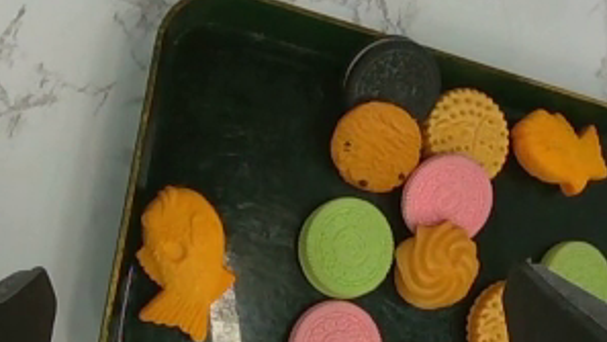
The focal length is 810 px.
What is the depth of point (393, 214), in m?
0.379
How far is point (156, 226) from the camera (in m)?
0.321
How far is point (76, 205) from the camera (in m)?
0.328
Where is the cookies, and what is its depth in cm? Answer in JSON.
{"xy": [415, 246], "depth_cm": 36.4}
